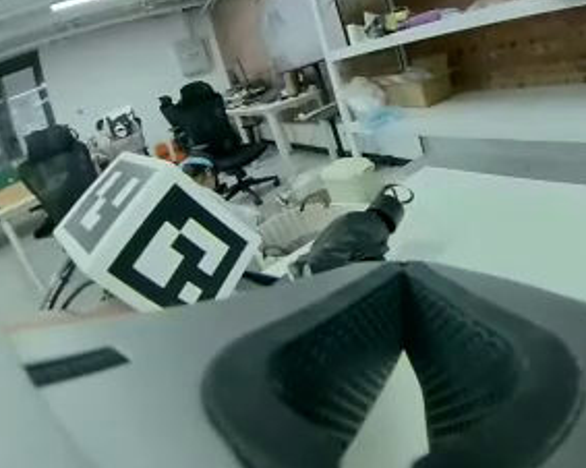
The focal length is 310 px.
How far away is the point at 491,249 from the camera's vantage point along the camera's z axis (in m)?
0.283

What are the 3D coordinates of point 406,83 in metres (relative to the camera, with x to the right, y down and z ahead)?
(0.558, -0.756, 1.407)

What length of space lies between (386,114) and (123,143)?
3.550 m

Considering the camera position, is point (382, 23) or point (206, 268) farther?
point (382, 23)

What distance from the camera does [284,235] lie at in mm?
1465

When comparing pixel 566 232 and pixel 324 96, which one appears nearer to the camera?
pixel 566 232

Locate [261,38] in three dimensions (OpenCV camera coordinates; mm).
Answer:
(-537, -2341, 3519)

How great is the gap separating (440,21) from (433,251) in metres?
0.965

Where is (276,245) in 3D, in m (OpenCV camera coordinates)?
(-0.071, 0.049, 1.456)

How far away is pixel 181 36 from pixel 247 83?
7.051ft

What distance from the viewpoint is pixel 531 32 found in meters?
0.958

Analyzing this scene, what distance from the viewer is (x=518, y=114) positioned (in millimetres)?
910

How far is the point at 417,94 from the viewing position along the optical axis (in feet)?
4.549

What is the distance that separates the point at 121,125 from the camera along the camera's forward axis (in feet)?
12.804

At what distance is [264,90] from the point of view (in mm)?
3860

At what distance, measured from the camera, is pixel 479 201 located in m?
0.354

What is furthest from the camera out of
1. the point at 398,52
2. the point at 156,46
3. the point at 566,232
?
the point at 156,46

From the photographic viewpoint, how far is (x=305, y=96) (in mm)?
2674

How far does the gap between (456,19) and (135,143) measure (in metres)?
4.001

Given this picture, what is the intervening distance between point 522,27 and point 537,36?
0.089 metres

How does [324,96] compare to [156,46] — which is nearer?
[324,96]

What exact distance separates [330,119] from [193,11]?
4250 mm

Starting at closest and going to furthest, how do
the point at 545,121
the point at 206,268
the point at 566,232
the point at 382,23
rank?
the point at 206,268 < the point at 566,232 < the point at 545,121 < the point at 382,23
